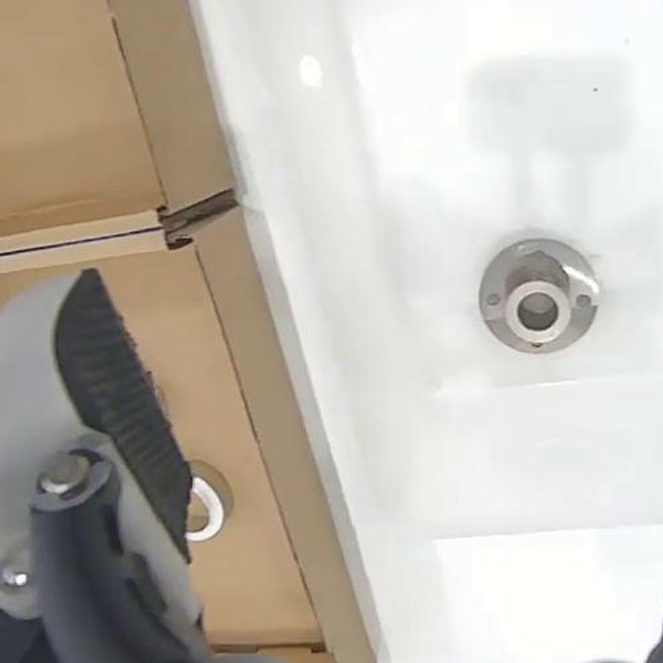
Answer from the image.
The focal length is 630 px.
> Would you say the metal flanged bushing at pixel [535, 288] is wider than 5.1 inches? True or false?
false
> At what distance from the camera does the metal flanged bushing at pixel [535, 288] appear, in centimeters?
Roughly 28 centimeters.
